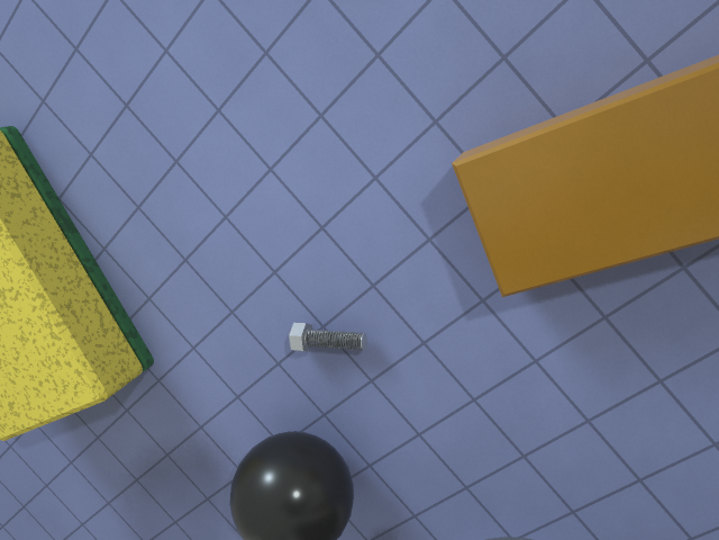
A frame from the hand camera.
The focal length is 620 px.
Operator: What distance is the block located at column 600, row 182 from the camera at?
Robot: Approximately 6 inches
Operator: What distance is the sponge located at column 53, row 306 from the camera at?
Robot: Approximately 8 inches
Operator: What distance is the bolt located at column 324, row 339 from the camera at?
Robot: Approximately 8 inches
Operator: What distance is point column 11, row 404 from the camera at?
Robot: Approximately 9 inches
